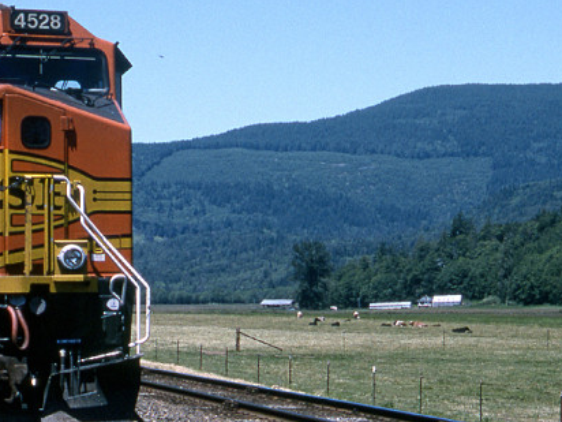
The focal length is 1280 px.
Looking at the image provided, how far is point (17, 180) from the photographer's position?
13.0 m

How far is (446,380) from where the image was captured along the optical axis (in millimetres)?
36806

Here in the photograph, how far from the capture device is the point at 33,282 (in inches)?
498

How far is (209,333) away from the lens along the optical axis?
75818 mm

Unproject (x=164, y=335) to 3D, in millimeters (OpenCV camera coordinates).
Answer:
(-6586, 7007, 72186)

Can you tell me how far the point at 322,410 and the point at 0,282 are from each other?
10.3 meters

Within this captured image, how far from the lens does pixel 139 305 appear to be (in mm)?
13430

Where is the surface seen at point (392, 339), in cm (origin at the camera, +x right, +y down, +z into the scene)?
(625, 724, 7289)

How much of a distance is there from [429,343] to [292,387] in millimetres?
37418

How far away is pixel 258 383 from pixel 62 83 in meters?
18.7

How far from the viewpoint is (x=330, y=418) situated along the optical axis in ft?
66.3

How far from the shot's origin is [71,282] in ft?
42.2

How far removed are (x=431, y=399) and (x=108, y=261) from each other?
55.4 ft

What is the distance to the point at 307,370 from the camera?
131 feet

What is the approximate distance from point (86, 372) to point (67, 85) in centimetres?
325

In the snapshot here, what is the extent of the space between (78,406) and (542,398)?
1913cm

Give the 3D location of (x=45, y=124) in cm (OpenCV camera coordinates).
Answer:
(-249, -91, 1352)

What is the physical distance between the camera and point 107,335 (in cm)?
1349
